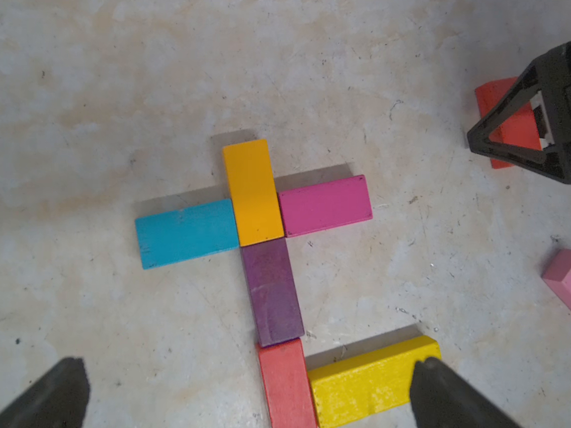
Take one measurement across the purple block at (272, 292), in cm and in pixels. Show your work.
Physical size ≈ 2.8 cm
Edges: (250, 297), (295, 287)
Size in the image = √((295 − 250)² + (297 − 287)²) = 46 px
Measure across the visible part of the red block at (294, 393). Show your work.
Physical size ≈ 2.7 cm
Edges: (266, 399), (310, 391)
Size in the image = √((310 − 266)² + (399 − 391)²) = 45 px
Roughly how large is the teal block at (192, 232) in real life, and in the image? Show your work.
Physical size ≈ 5.9 cm
Edges: (139, 244), (235, 223)
Size in the image = √((235 − 139)² + (244 − 223)²) = 98 px
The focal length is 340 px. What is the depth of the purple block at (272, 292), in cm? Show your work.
Depth = focal length × physical size ÷ size in the image = 340 × 2.8 ÷ 46 = 20.7 cm
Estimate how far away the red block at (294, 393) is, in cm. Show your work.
Depth = focal length × physical size ÷ size in the image = 340 × 2.7 ÷ 45 = 20.4 cm
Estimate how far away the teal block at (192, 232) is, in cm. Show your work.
Depth = focal length × physical size ÷ size in the image = 340 × 5.9 ÷ 98 = 20.5 cm
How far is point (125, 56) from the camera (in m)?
0.223
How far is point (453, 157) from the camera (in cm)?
24.8
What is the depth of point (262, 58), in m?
0.235
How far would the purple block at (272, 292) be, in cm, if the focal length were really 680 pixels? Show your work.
Depth = focal length × physical size ÷ size in the image = 680 × 2.8 ÷ 46 = 41.4 cm
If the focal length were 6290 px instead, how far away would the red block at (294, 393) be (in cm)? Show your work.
Depth = focal length × physical size ÷ size in the image = 6290 × 2.7 ÷ 45 = 377.4 cm
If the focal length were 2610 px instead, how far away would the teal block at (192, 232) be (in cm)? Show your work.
Depth = focal length × physical size ÷ size in the image = 2610 × 5.9 ÷ 98 = 157.1 cm
